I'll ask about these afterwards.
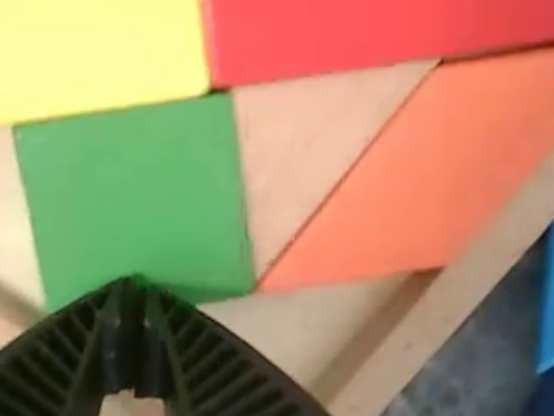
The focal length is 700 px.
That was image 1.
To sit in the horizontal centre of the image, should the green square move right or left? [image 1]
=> Right
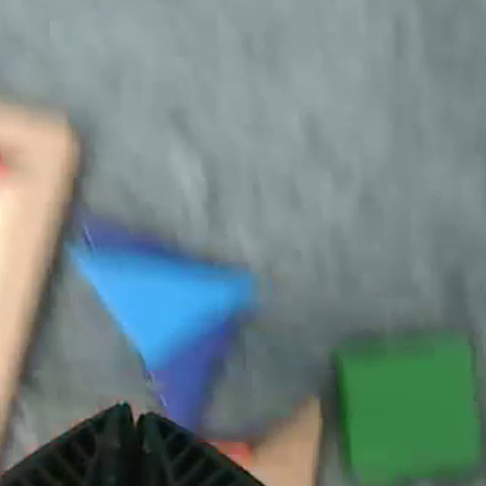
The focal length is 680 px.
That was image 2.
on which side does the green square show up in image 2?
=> Right
